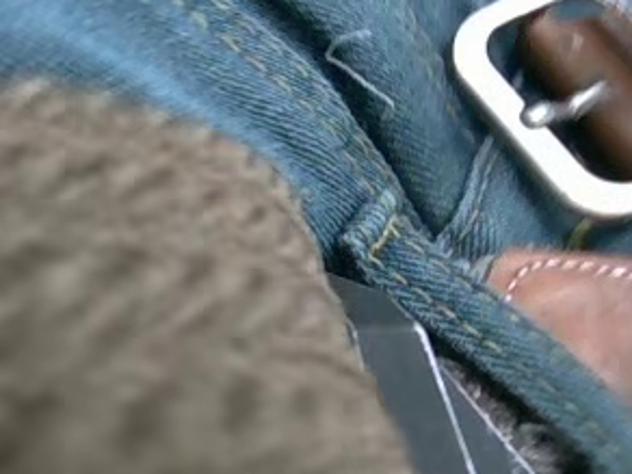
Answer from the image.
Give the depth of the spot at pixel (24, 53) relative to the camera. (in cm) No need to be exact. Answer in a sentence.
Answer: From where the picture was taken, the spot at pixel (24, 53) is about 9 cm away.
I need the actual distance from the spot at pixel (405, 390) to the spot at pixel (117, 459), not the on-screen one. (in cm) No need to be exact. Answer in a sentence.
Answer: The straight-line distance between the spot at pixel (405, 390) and the spot at pixel (117, 459) is 3 cm.
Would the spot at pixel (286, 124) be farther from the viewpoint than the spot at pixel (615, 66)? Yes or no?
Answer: no
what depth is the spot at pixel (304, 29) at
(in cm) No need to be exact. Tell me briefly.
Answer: The spot at pixel (304, 29) sits 13 cm from the camera.
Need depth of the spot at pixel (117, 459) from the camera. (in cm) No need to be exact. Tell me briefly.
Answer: The depth of the spot at pixel (117, 459) is 6 cm.
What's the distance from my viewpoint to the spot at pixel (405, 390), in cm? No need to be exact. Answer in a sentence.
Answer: The z-distance from the camera to the spot at pixel (405, 390) is 7 cm.
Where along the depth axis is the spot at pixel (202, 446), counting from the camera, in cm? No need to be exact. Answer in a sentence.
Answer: The distance between the lens and the spot at pixel (202, 446) is 6 cm.
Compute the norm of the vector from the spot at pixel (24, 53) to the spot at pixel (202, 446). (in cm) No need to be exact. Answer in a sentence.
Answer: The distance separating the spot at pixel (24, 53) and the spot at pixel (202, 446) is roughly 5 cm.
